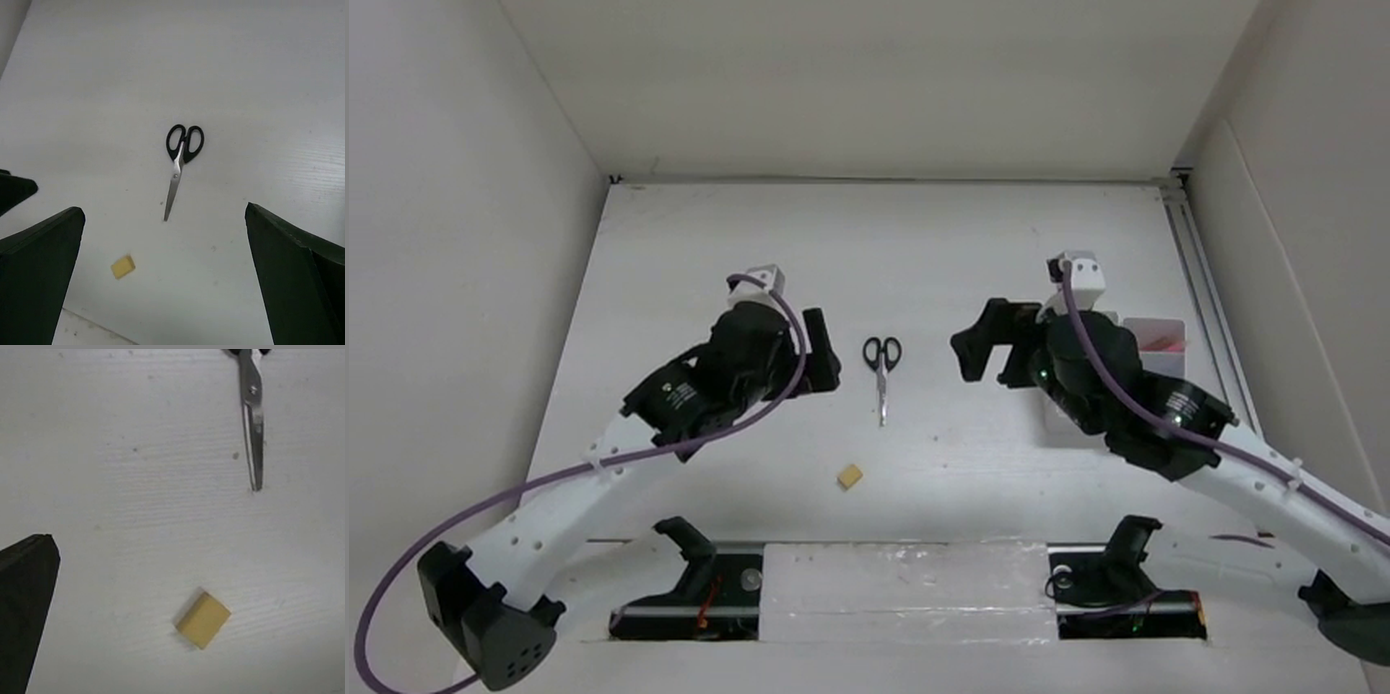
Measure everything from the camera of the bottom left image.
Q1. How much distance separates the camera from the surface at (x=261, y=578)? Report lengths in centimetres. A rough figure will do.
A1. 36 cm.

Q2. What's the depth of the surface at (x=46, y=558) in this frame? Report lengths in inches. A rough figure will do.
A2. 6 in.

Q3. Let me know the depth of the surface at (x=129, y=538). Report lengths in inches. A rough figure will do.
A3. 13 in.

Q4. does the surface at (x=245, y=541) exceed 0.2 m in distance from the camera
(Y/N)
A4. Y.

